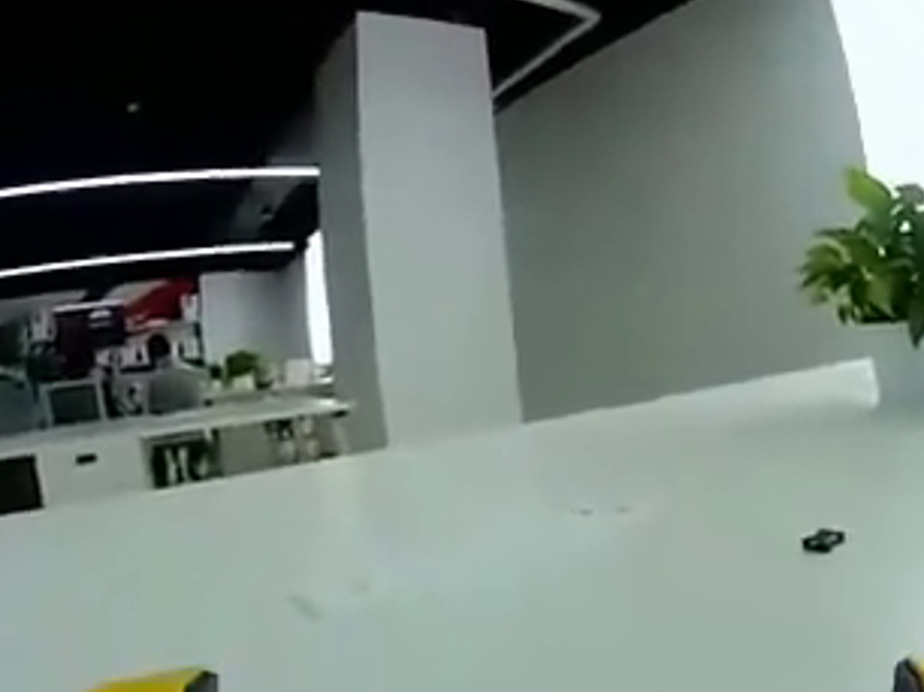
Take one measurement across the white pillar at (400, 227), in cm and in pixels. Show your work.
Physical size ~ 80.4 cm
Endpoints: (325, 235), (499, 218)
Size in the image = sqrt((499 - 325)**2 + (235 - 218)**2) = 175 px
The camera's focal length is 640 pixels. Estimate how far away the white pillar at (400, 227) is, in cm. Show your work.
Distance from the camera = focal length * physical size / size in the image = 640 * 80.4 / 175 = 294.0 cm
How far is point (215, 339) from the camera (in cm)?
473.7
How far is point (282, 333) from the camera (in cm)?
502.5
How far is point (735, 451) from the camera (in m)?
0.674
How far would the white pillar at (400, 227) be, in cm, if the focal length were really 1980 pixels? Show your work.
Distance from the camera = focal length * physical size / size in the image = 1980 * 80.4 / 175 = 909.7 cm
